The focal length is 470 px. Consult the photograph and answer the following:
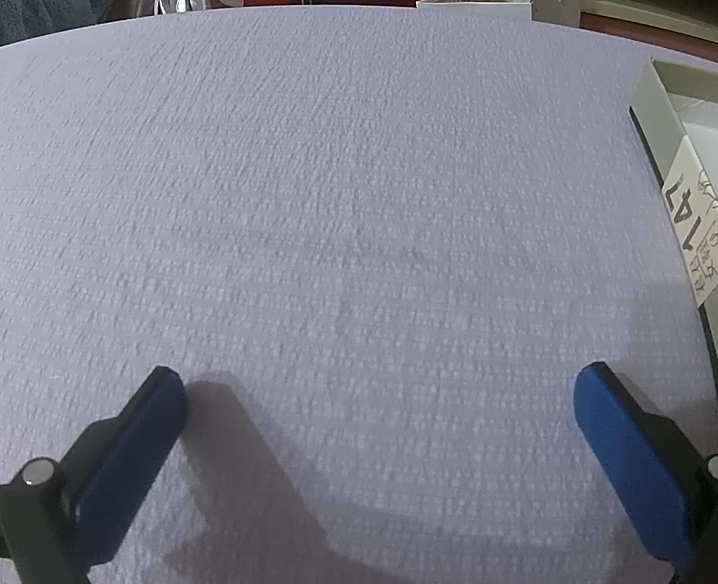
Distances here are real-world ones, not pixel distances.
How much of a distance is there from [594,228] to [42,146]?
23.7 cm

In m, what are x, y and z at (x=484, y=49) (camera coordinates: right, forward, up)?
(0.059, 0.194, 0.113)

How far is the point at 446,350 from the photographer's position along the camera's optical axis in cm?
12.4

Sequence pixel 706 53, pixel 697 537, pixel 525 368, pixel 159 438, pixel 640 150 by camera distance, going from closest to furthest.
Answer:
pixel 697 537, pixel 159 438, pixel 525 368, pixel 640 150, pixel 706 53

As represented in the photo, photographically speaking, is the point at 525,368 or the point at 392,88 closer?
the point at 525,368

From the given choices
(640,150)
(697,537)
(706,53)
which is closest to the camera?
(697,537)

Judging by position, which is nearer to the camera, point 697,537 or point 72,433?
point 697,537

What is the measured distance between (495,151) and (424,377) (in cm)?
8.9

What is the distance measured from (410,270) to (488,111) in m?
0.082

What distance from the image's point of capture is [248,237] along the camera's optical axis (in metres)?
0.145

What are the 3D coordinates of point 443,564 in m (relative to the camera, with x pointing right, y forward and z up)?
(0.019, 0.096, -0.065)

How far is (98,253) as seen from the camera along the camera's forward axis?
0.145m

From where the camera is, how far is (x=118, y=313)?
0.133 meters

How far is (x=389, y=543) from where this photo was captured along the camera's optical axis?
10.0cm

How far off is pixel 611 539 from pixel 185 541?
0.349 ft

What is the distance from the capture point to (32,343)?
12.9 cm

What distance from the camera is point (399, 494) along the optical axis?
0.347 feet

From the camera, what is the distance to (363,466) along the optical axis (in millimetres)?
110

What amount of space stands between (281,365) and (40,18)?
0.794m

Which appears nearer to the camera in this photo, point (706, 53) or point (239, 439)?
point (239, 439)

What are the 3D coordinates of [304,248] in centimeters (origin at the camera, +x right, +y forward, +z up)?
(-1.7, 14.2, 1.3)

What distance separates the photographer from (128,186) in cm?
16.0

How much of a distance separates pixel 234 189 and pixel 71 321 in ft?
0.239
